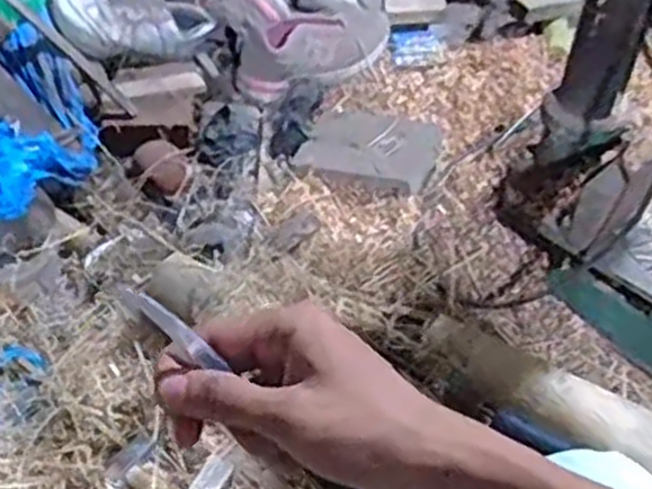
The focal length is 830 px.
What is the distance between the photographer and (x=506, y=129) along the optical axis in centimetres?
114.1

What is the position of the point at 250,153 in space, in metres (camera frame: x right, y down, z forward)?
(-0.105, -0.120, 1.164)

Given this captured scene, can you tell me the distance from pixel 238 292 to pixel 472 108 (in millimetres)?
511

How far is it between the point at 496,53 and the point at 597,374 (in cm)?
53.4

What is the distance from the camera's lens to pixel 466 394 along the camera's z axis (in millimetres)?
815

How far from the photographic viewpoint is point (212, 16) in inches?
49.68

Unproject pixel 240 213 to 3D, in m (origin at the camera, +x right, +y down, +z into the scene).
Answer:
(-0.115, -0.038, 1.111)

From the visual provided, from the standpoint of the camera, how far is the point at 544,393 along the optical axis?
82.5 cm

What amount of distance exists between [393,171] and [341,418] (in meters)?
0.795

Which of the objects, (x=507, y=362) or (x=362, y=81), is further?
(x=362, y=81)

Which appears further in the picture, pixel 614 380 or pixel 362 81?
pixel 362 81

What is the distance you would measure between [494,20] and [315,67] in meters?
0.310

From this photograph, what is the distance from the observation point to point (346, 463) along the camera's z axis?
0.324 meters

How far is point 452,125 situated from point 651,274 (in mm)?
405

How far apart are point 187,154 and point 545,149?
473mm

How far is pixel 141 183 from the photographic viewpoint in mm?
1130

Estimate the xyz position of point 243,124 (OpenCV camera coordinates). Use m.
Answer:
(-0.117, -0.163, 1.191)

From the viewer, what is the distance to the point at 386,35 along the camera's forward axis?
4.123 feet

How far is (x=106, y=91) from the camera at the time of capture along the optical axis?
44.28 inches

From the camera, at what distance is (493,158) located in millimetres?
1096
